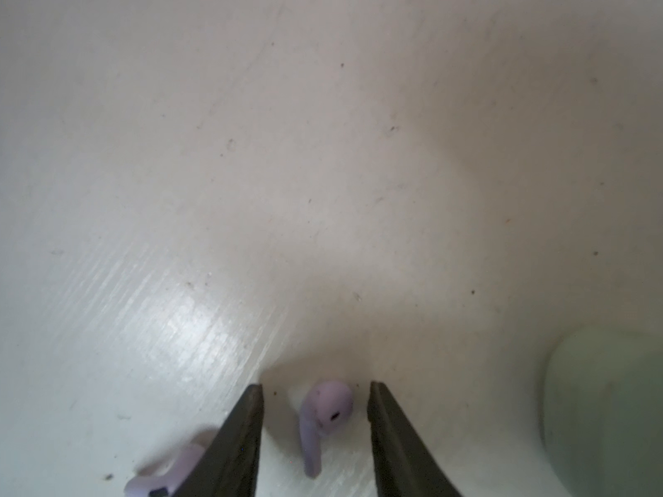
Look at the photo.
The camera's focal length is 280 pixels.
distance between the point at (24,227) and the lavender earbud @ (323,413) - 0.113 meters
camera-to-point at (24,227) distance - 0.085 meters
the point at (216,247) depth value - 0.091 meters
